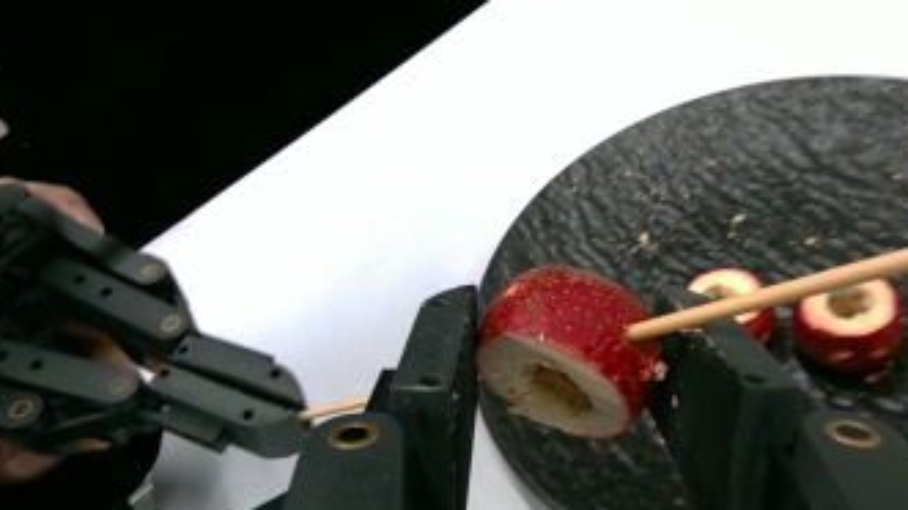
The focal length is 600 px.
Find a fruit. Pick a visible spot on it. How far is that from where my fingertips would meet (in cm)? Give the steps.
Where the fingertips would meet: at (564, 319), depth ≈ 11.2 cm
Fruit: at (571, 374), depth ≈ 9.3 cm
Ahead = object depth - fingertip depth = 9.3 - 11.2 = -1.9 cm
Right of the fingertips ≈ 0.0 cm
Down from the fingertips ≈ 0.7 cm
Straight-line distance = sqrt(ahead^2 + right^2 + down^2) = sqrt((-1.9)^2 + 0.0^2 + 0.7^2) = 2.0 cm
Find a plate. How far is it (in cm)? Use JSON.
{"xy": [791, 176], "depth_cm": 23.6}
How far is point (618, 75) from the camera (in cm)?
36.6
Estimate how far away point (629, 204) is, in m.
0.263
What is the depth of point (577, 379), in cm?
9.4
